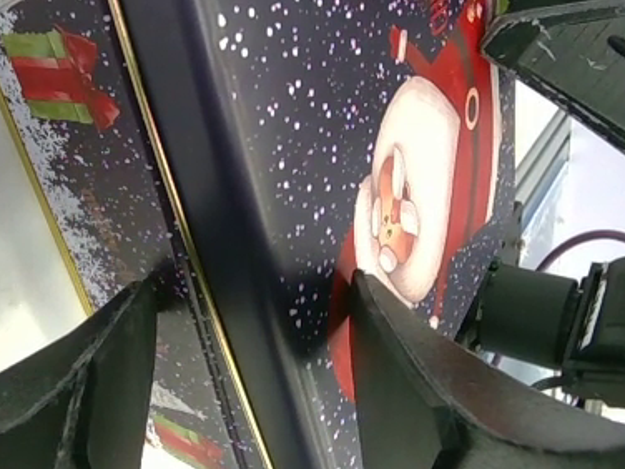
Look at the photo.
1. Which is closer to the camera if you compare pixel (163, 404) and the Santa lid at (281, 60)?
The Santa lid at (281, 60) is closest.
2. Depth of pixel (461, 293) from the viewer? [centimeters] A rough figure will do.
Pixel (461, 293) sits about 23 cm away.
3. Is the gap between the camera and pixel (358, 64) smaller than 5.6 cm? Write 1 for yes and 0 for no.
0
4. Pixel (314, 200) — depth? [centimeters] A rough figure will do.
I'd estimate 13 cm.
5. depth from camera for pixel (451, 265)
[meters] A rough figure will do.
About 0.21 m from the camera.
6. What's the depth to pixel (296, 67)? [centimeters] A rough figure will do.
About 12 cm from the camera.
